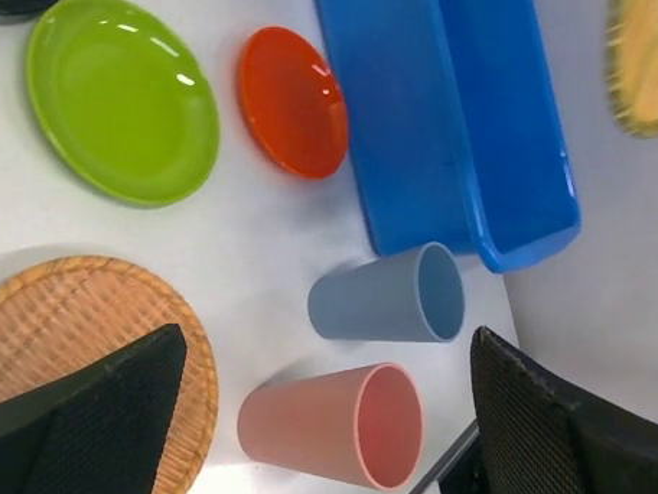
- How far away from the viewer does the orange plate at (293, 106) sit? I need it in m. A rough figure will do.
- 0.56 meters
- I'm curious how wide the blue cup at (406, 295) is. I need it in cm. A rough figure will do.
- 7 centimeters
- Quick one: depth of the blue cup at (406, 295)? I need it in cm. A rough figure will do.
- 46 centimeters
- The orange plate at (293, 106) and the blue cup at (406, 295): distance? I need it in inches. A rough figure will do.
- 9 inches
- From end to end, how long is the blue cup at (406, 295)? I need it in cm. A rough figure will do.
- 14 centimeters
